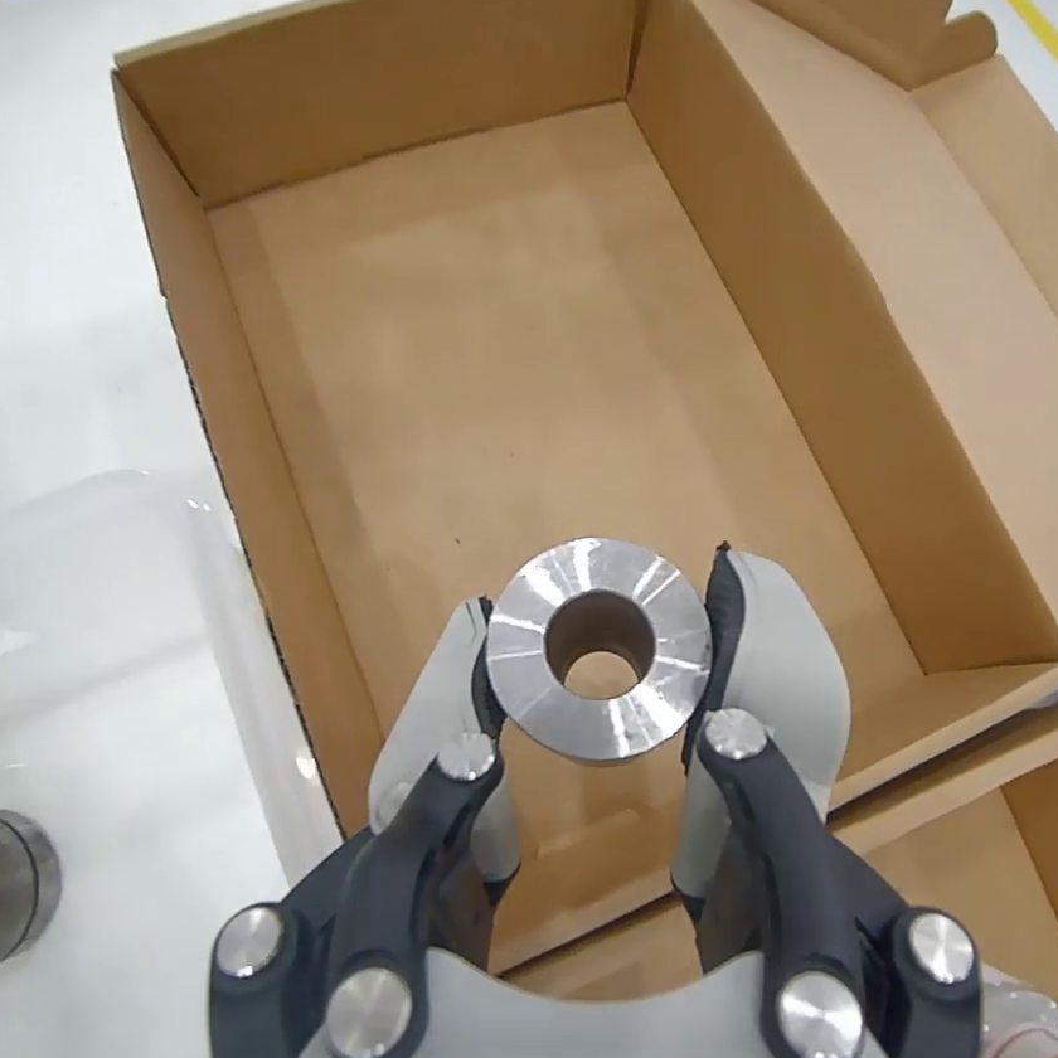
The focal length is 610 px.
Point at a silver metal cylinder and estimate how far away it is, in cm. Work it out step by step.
Position in the image: (549, 605)
Edges: (549, 748), (648, 550)
Size in the image = sqrt((648 - 549)^2 + (748 - 550)^2) = 221 px
True size ≈ 4.1 cm
Distance = focal length * true size / size in the image = 610 * 4.1 / 221 = 11.3 cm
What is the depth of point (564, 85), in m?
0.262
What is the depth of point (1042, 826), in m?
0.215
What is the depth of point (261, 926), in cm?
6.9
